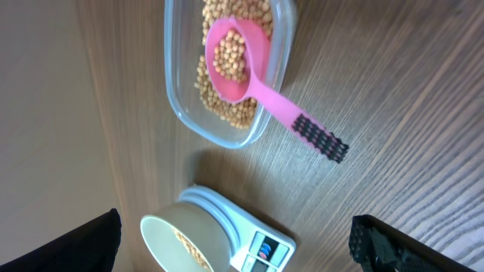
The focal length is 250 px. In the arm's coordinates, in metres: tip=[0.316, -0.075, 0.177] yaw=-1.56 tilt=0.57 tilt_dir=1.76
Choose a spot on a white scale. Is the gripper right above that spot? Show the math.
White scale: pixel (262, 248)
Spot straight below the gripper: (316, 128)
Offset right in the picture ≈ -0.068 m
Offset up in the picture ≈ -0.275 m
Picture right, in the arm's axes = (cos(yaw), sin(yaw)) = (cos(-1.56), sin(-1.56)) = (0.011, -1.000)
Picture up, in the arm's axes = (-sin(yaw), cos(yaw)) = (1.000, 0.011)
Move = offset right × picture right + offset up × picture up = -0.068 × (0.011, -1.000) + (-0.275) × (1.000, 0.011) = (-0.276, 0.065) m
New position = tip + move = (0.316, -0.075) + (-0.276, 0.065) = (0.040, -0.010) m
Distance to move = √((-0.276)² + 0.065²) = 0.284 m
Lined up (within 0.02 m)? 0.284 ≥ 0.02, so no
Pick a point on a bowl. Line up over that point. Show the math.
Bowl: pixel (184, 18)
Spot straight below the gripper: (316, 128)
Offset right in the picture ≈ -0.144 m
Offset up in the picture ≈ 0.059 m
Picture right, in the arm's axes = (cos(yaw), sin(yaw)) = (cos(-1.56), sin(-1.56)) = (0.011, -1.000)
Picture up, in the arm's axes = (-sin(yaw), cos(yaw)) = (1.000, 0.011)
Move = offset right × picture right + offset up × picture up = -0.144 × (0.011, -1.000) + 0.059 × (1.000, 0.011) = (0.057, 0.145) m
New position = tip + move = (0.316, -0.075) + (0.057, 0.145) = (0.373, 0.070) m
Distance to move = √(0.057² + 0.145²) = 0.156 m
Lined up already (within 0.02 m)? 0.156 ≥ 0.02, so no
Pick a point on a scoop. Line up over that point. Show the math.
Scoop: pixel (234, 91)
Spot straight below the gripper: (316, 128)
Offset right in the picture ≈ -0.096 m
Offset up in the picture ≈ -0.007 m, ignoring height (the point only appears above the landing spot because of the viewpoint)
Picture right, in the arm's axes = (cos(yaw), sin(yaw)) = (cos(-1.56), sin(-1.56)) = (0.011, -1.000)
Picture up, in the arm's axes = (-sin(yaw), cos(yaw)) = (1.000, 0.011)
Move = offset right × picture right + offset up × picture up = -0.096 × (0.011, -1.000) + (-0.007) × (1.000, 0.011) = (-0.008, 0.096) m
New position = tip + move = (0.316, -0.075) + (-0.008, 0.096) = (0.308, 0.021) m
Distance to move = √((-0.008)² + 0.096²) = 0.096 m
Lined up already (within 0.02 m)? 0.096 ≥ 0.02, so no
